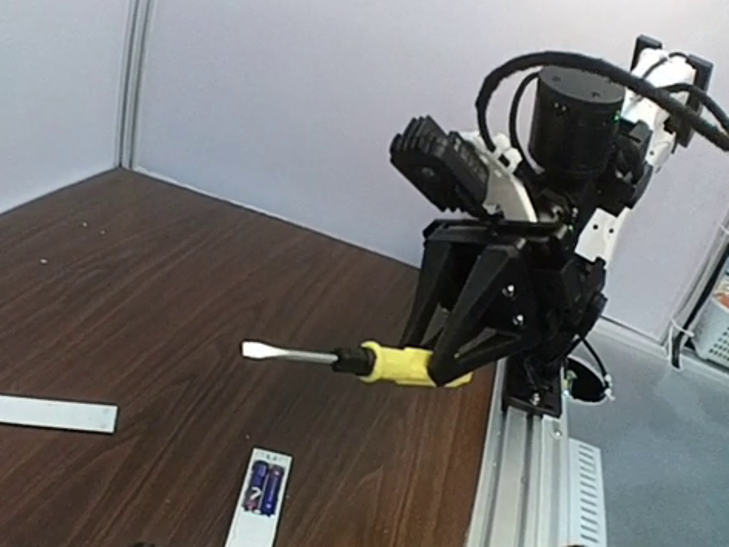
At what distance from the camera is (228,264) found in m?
0.645

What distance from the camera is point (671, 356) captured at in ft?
2.318

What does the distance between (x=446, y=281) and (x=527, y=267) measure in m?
0.049

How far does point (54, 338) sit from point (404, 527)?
366 millimetres

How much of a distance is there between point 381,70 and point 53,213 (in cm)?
52.0

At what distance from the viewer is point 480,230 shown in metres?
0.300

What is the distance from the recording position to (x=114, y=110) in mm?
830

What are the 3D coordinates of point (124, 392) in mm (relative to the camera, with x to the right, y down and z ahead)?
(-208, 100, 407)

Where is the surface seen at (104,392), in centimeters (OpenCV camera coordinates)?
(-22.5, 10.0, 40.1)

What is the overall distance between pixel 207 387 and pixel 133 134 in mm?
638

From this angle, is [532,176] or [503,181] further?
[532,176]

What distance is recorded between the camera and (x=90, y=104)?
762mm

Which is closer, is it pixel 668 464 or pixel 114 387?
pixel 114 387

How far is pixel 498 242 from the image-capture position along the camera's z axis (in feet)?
0.922

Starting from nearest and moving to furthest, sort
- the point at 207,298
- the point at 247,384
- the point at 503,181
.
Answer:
1. the point at 503,181
2. the point at 247,384
3. the point at 207,298

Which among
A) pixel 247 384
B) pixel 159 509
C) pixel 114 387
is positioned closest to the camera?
pixel 159 509

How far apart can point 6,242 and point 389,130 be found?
0.560 m

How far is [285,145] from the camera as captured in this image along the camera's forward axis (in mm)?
812

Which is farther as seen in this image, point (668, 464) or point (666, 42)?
point (666, 42)

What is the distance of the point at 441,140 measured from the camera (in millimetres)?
244

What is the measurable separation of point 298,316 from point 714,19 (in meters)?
0.691

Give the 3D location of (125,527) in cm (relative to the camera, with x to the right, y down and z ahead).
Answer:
(-16.3, 17.1, 29.7)

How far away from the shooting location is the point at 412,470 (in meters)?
0.413
